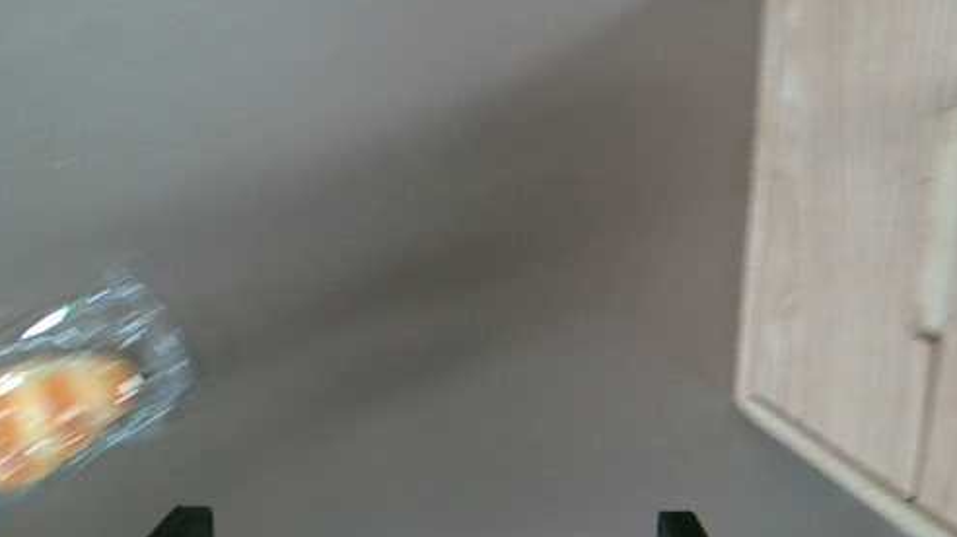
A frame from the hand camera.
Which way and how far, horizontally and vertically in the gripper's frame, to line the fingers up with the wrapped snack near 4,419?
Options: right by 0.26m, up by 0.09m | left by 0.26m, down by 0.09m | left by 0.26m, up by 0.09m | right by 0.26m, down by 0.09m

left by 0.26m, down by 0.09m

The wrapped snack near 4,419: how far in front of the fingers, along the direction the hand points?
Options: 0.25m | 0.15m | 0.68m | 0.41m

0.25m

